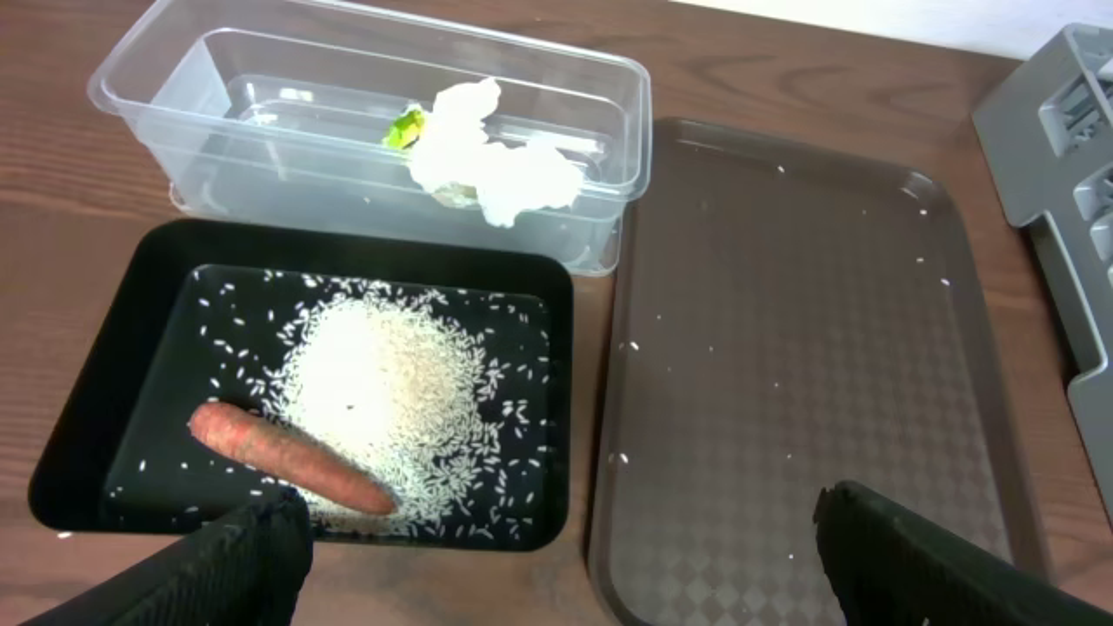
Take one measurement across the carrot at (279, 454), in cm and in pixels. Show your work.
Actual size ≈ 12.6 cm
Edge pixels: (193, 414), (393, 507)
Apparent size = √((393 - 193)² + (507 - 414)²) = 221 px
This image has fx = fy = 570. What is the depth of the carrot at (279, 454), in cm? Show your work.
Distance = focal length × actual size / apparent size = 570 × 12.6 / 221 = 32.5 cm
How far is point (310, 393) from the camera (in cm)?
35.4
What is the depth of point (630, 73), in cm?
39.0
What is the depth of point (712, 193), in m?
0.480
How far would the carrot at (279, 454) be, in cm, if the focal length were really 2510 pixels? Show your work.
Distance = focal length × actual size / apparent size = 2510 × 12.6 / 221 = 143.1 cm
